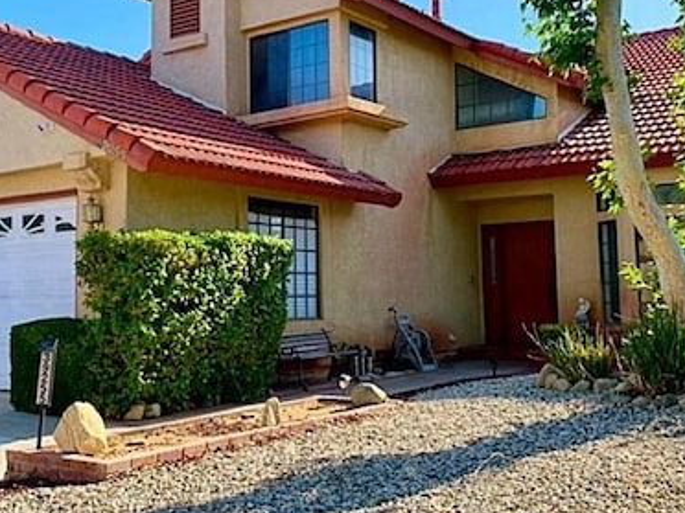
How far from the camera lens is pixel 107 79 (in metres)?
14.1

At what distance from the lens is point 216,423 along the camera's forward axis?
29.8 ft

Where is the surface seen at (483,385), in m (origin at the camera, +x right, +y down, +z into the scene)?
(1.97, 1.80, 11.90)

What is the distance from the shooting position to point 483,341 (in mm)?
17575

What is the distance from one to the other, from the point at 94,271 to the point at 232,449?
297cm

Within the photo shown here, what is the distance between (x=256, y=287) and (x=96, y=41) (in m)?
8.83

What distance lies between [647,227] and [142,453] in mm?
6377

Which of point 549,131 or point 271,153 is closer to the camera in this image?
point 271,153

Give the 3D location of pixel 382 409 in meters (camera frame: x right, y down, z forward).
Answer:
(0.46, 1.80, 10.01)

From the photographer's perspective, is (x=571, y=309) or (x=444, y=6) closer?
(x=571, y=309)

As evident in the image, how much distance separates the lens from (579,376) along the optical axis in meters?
10.7

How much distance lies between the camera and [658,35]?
2037cm

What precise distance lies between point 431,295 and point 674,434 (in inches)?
345

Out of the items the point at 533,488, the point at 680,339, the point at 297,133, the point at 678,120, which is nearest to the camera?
the point at 533,488

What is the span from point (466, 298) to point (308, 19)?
653 cm

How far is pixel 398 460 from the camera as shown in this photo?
7.18 m

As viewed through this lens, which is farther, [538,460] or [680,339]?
[680,339]

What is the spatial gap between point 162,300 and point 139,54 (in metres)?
10.8

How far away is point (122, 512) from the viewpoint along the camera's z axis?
230 inches

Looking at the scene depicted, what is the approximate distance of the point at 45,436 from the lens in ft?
29.0

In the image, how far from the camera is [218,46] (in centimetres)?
1540

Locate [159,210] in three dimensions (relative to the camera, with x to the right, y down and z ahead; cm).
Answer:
(-252, -63, 1148)

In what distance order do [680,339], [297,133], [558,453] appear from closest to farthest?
[558,453], [680,339], [297,133]
